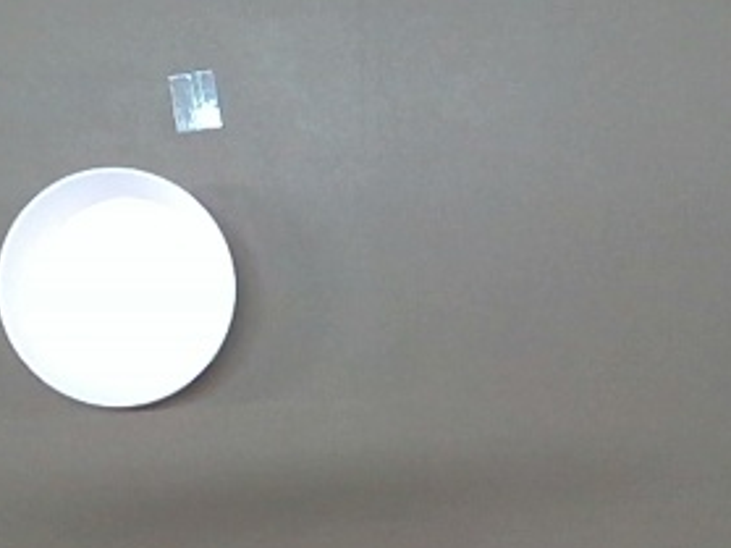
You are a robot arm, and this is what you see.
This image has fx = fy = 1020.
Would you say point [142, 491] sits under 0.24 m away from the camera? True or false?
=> false
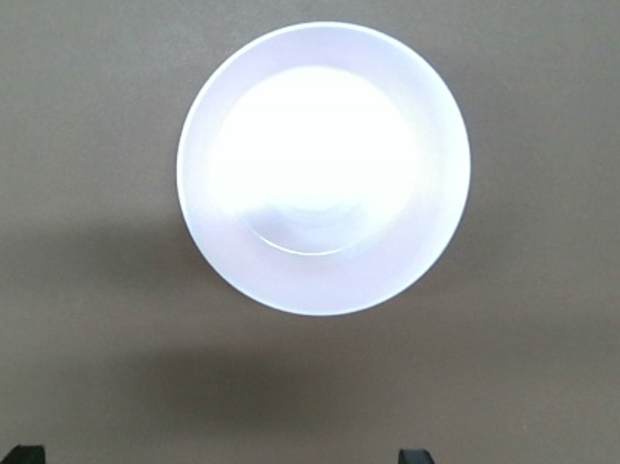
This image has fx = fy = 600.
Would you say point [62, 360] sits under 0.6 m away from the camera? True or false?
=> true
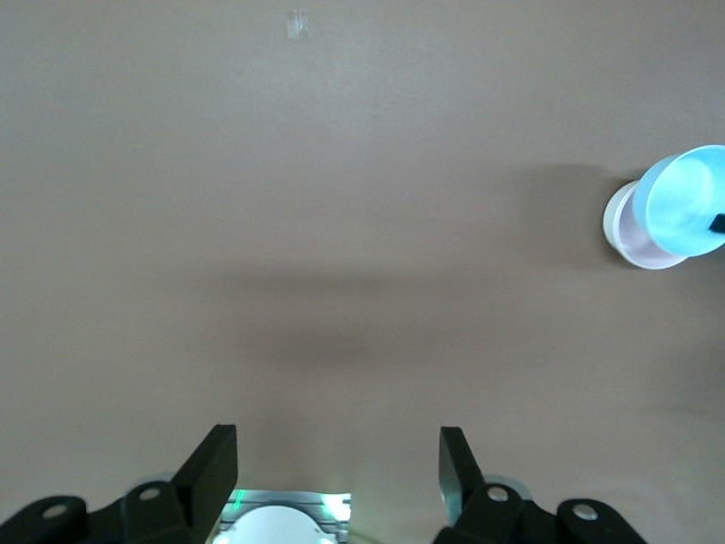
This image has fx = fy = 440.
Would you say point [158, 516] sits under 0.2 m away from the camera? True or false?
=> true
